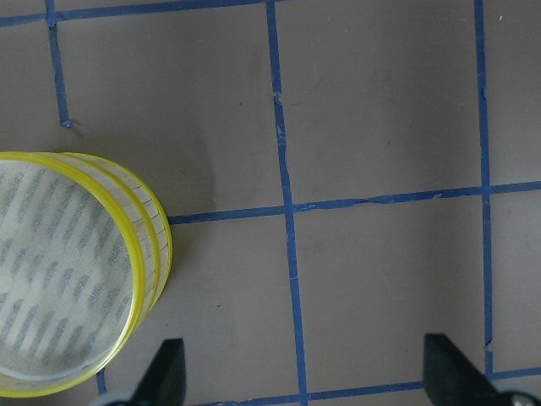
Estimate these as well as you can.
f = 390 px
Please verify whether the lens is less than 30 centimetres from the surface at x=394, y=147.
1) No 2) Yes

1

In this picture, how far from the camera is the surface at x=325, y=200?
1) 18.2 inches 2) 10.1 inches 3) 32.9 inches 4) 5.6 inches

1

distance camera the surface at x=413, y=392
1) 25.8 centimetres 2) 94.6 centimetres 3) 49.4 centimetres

3

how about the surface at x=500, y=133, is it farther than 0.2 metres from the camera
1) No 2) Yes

2

